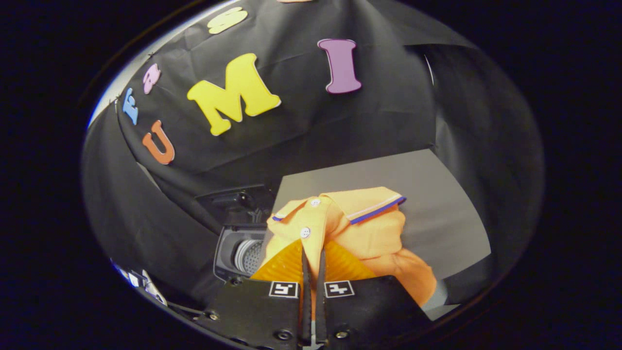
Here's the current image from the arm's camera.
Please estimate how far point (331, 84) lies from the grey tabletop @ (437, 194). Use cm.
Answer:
Around 53.1 cm, point to point.
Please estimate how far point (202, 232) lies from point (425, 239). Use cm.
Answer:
Around 149.8 cm, point to point.
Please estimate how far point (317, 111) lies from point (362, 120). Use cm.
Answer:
Around 19.9 cm, point to point.
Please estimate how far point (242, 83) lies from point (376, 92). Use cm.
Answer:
Around 51.6 cm, point to point.
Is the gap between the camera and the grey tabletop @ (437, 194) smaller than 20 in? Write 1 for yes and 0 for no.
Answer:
1
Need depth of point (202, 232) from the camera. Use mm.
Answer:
1015 mm or so.
